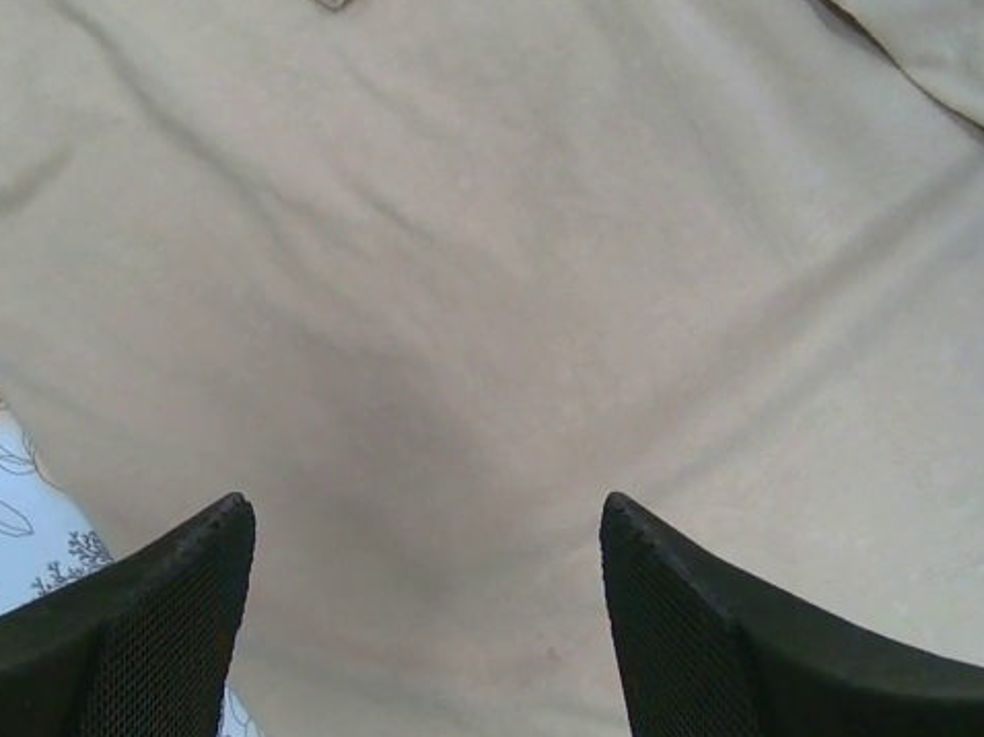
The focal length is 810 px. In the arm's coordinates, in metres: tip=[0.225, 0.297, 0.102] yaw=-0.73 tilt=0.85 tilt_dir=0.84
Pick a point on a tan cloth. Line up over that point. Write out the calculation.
Tan cloth: at (542, 229)
Spot straight below the gripper: (428, 469)
Error right in the image ≈ 0.033 m
Error up in the image ≈ 0.068 m
Image right, in the arm's axes = (cos(yaw), sin(yaw)) = (cos(-0.73), sin(-0.73)) = (0.745, -0.667)
Image up, in the arm's axes = (-sin(yaw), cos(yaw)) = (0.667, 0.745)
Move = error right × image right + error up × image up = 0.033 × (0.745, -0.667) + 0.068 × (0.667, 0.745) = (0.070, 0.029) m
New position = tip + move = (0.225, 0.297) + (0.070, 0.029) = (0.295, 0.326) m
Length of the move = √(0.070² + 0.029²) = 0.076 m
Lined up to begin with (within 0.02 m)? 0.076 ≥ 0.02, so no
